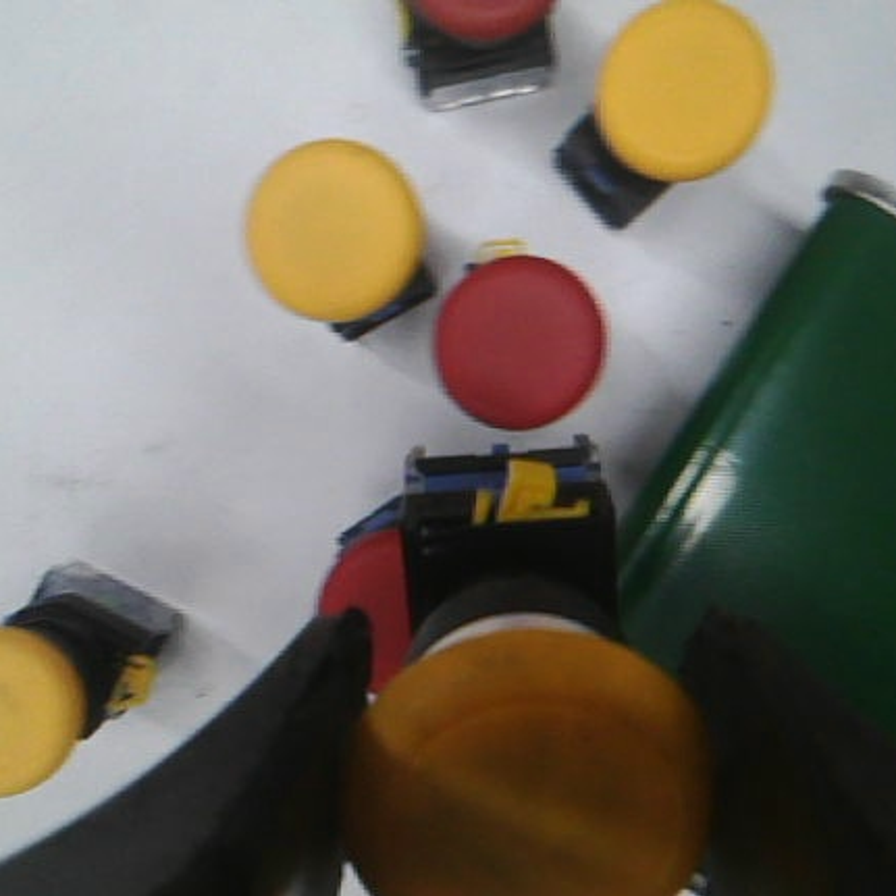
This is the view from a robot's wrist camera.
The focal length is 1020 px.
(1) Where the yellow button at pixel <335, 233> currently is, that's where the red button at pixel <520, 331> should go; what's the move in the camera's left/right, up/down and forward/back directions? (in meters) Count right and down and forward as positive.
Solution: [-0.039, -0.020, -0.003]
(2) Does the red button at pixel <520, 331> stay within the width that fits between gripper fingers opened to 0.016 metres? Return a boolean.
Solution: false
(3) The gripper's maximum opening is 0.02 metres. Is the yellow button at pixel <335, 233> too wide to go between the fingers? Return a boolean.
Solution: true
